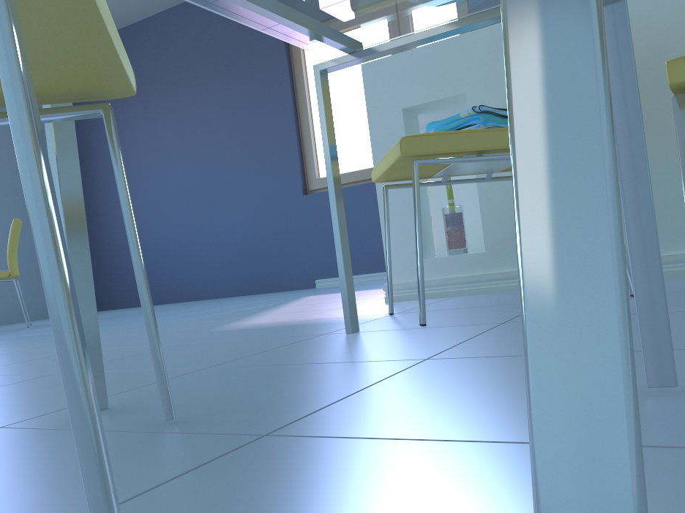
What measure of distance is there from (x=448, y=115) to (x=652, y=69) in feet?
2.38

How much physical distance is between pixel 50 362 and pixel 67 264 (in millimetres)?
1328

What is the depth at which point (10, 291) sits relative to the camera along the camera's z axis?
216 inches

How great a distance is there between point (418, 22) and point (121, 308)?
5.36 m

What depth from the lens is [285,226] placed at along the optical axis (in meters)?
5.04

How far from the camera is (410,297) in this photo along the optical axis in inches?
82.6

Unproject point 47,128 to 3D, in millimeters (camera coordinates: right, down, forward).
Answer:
(-351, -152, 779)

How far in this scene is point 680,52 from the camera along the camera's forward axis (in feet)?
5.53

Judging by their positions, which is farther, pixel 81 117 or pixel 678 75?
pixel 678 75

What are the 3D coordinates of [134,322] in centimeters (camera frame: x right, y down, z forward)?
(-95, 30, 299)

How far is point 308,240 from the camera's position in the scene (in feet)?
16.2

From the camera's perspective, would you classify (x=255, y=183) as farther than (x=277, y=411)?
Yes

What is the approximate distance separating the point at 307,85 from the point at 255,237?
126 cm

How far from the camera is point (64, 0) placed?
442 millimetres

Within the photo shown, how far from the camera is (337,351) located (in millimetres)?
1060

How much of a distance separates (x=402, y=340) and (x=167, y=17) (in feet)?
17.1

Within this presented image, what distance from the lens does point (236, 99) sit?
5.23 m

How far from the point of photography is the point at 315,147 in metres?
4.97

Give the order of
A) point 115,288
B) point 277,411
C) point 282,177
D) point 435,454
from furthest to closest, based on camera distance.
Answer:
1. point 115,288
2. point 282,177
3. point 277,411
4. point 435,454

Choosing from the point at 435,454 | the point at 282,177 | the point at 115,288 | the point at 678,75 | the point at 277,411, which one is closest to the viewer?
the point at 435,454

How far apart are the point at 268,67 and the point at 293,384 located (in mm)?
4578

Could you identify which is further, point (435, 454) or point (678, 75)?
point (678, 75)

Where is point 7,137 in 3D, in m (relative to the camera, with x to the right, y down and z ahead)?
(-2.88, -1.03, 5.63)
